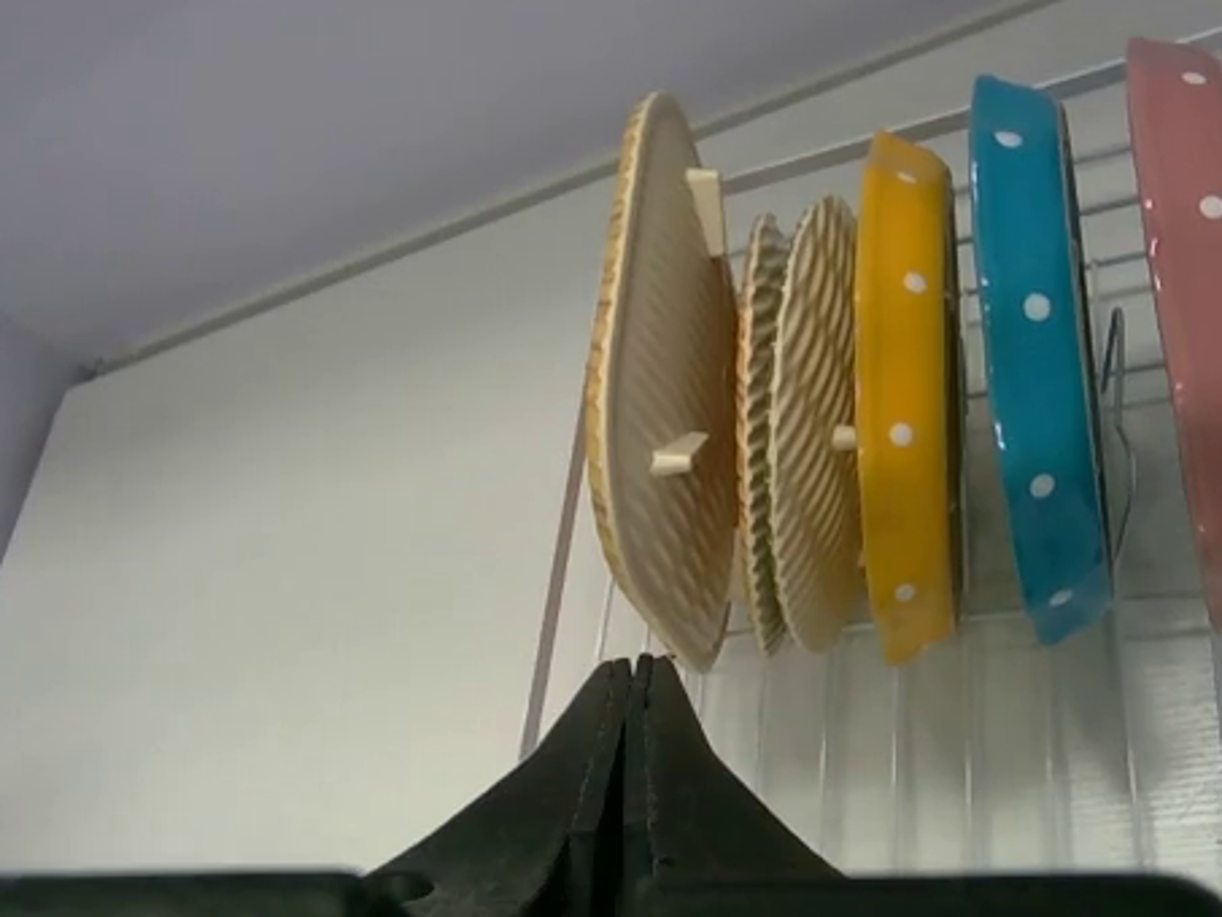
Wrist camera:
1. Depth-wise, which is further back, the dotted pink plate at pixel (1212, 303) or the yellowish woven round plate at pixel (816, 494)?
yellowish woven round plate
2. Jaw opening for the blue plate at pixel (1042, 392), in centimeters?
2.8
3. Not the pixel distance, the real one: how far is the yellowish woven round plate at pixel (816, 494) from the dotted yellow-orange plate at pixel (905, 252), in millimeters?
76
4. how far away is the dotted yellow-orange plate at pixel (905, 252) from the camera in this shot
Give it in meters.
0.305
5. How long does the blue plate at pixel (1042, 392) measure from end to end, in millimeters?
160
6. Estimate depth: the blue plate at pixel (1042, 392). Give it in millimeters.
280
